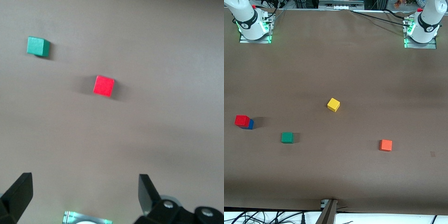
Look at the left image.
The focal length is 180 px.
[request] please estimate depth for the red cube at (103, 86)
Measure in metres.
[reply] Around 0.523 m
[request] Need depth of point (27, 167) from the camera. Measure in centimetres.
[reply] Around 66.2 cm
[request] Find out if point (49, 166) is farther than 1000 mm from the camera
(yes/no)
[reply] No
